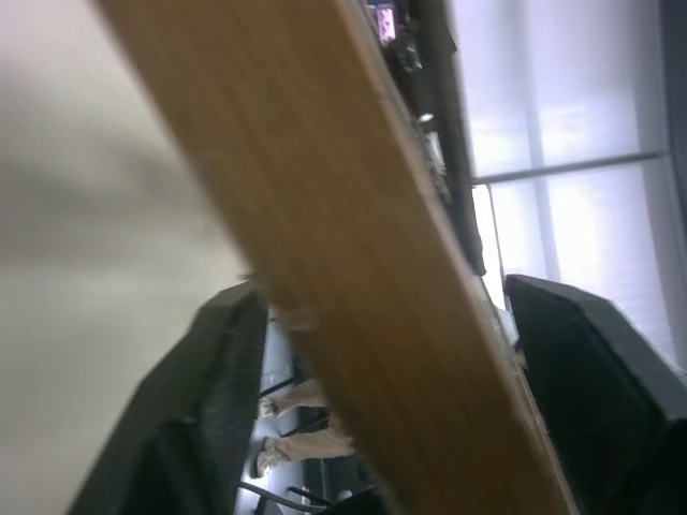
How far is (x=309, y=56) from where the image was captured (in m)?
0.060

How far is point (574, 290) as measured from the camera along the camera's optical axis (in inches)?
3.19

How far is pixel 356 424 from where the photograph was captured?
0.232 feet

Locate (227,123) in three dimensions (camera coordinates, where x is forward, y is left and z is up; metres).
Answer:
(0.064, 0.018, 0.020)

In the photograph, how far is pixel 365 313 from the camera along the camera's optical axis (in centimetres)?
6.7

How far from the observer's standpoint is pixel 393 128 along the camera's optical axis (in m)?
0.063

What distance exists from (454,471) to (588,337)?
0.031 m

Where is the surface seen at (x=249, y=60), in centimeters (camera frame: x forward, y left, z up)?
(6.1, 1.4, 2.9)

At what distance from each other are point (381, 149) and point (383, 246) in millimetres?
14

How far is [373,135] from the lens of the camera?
6.2cm

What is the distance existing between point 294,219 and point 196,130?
0.020m

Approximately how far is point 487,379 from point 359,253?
0.028 m

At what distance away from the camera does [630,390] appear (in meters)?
0.061

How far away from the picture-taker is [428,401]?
0.225 feet

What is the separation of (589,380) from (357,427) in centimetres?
3.9

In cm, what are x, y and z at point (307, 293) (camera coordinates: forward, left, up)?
(6.8, 0.6, -0.5)

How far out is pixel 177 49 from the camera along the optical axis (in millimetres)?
62

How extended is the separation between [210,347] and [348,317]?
24mm
